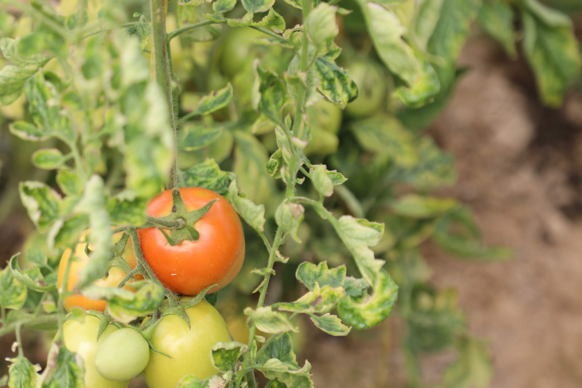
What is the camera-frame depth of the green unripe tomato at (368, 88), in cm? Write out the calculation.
Edge pixels: (365, 59), (365, 116)
Actual size across the line of sight ≈ 3.9 cm
Apparent size = 116 − 59 = 57 px
Focal length ≈ 2270 px
Depth = focal length × actual size ÷ apparent size = 2270 × 3.9 ÷ 57 = 155.3 cm
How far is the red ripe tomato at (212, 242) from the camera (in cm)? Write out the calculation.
Edge pixels: (189, 186), (189, 295)
Actual size across the line of sight ≈ 5.9 cm
Apparent size = 295 − 186 = 109 px
Depth = focal length × actual size ÷ apparent size = 2270 × 5.9 ÷ 109 = 122.9 cm
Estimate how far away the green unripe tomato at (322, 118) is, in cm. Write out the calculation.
Edge pixels: (307, 107), (341, 122)
Actual size across the line of sight ≈ 2.3 cm
Apparent size = √((341 − 307)² + (122 − 107)²) = 37 px
Depth = focal length × actual size ÷ apparent size = 2270 × 2.3 ÷ 37 = 141.1 cm
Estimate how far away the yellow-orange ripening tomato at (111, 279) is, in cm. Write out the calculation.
Edge pixels: (89, 229), (89, 310)
Actual size across the line of sight ≈ 4.4 cm
Apparent size = 310 − 229 = 81 px
Depth = focal length × actual size ÷ apparent size = 2270 × 4.4 ÷ 81 = 123.3 cm
